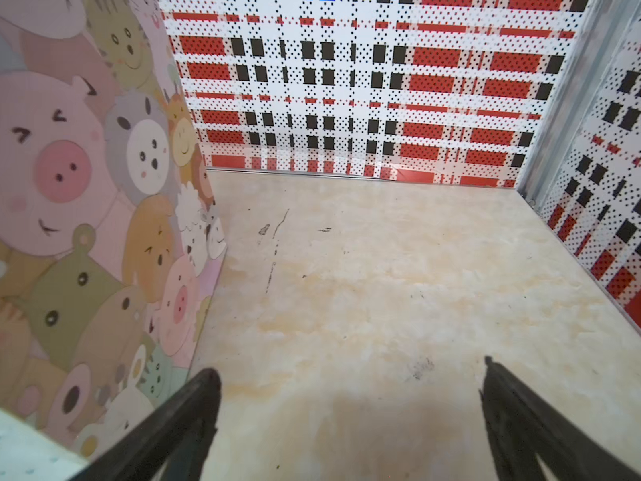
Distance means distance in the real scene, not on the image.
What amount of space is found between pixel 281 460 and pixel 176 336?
0.344 ft

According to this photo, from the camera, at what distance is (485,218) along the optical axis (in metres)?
0.350

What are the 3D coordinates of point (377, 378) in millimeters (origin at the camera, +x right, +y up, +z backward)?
(45, -97, -201)

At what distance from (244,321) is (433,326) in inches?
6.56

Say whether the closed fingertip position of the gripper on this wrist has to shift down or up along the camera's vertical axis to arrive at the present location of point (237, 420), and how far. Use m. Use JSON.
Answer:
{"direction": "down", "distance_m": 0.063}

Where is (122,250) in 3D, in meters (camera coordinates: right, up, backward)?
(-0.099, -0.004, -0.149)

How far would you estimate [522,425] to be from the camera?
64 mm

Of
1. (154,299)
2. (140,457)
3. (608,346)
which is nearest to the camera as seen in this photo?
(140,457)

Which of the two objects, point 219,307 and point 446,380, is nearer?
point 446,380

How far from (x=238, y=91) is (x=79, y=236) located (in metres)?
0.418

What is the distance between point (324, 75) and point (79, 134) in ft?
1.252

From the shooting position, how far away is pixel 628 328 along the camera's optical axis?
8.41 inches

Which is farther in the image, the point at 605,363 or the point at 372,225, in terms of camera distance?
the point at 372,225

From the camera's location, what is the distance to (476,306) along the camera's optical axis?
24.2 centimetres

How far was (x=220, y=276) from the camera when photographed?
11.43 inches

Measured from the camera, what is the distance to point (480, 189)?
413 mm

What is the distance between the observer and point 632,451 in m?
0.152

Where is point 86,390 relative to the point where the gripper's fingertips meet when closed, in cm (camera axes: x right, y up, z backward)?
(-10.6, -1.0, -3.0)

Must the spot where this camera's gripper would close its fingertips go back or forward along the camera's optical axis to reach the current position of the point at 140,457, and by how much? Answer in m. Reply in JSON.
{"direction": "back", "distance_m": 0.022}

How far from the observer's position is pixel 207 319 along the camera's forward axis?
0.823 feet

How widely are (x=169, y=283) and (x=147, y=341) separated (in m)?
0.038

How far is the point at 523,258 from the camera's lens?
0.941 feet

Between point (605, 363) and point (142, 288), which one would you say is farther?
point (605, 363)

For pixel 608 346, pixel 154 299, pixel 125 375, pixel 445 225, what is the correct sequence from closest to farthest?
1. pixel 125 375
2. pixel 154 299
3. pixel 608 346
4. pixel 445 225

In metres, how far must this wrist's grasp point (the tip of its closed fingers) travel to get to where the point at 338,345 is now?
0.132

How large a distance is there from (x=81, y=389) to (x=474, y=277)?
29.9cm

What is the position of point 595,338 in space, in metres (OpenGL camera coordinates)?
(0.240, -0.080, -0.210)
